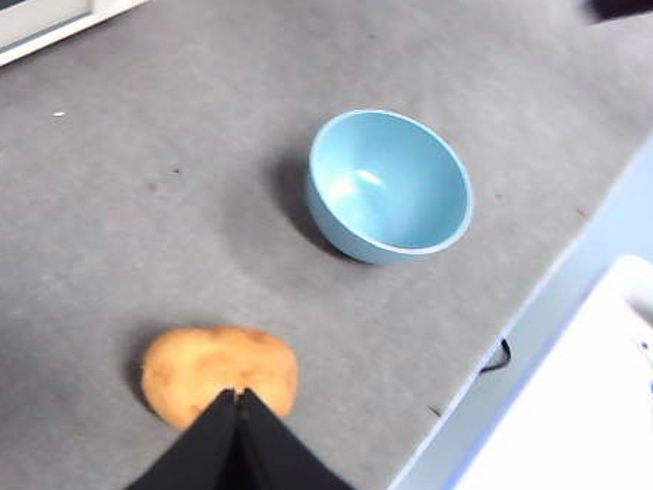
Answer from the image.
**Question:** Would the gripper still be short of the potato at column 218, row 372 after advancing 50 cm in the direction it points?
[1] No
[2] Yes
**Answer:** 1

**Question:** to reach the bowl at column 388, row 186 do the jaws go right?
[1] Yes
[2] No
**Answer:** 1

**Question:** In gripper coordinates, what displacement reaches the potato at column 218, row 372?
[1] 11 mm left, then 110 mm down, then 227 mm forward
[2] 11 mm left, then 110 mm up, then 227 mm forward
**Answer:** 1

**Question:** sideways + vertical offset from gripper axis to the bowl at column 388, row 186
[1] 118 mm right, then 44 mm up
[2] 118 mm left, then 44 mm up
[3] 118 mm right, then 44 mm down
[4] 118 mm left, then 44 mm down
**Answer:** 3

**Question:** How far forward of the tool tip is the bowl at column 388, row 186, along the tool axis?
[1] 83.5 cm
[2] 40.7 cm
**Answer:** 2

